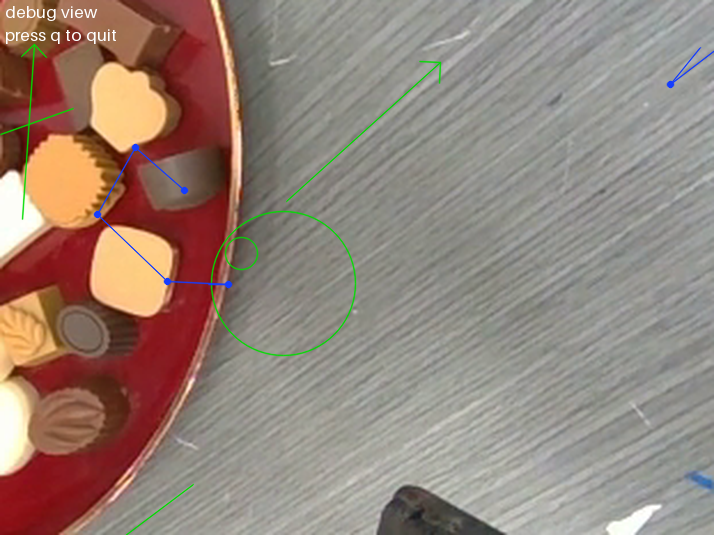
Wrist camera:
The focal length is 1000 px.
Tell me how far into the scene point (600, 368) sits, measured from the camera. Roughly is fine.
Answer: about 294 mm
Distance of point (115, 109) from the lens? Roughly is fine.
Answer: about 304 mm
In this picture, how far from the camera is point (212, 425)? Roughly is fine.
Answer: about 323 mm
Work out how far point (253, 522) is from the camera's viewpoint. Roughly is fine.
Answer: about 321 mm
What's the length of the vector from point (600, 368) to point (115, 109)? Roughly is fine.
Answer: about 158 mm
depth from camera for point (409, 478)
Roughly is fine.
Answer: about 308 mm
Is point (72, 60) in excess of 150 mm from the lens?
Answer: yes
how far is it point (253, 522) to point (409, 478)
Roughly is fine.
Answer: about 53 mm
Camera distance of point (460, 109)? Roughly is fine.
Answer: about 300 mm
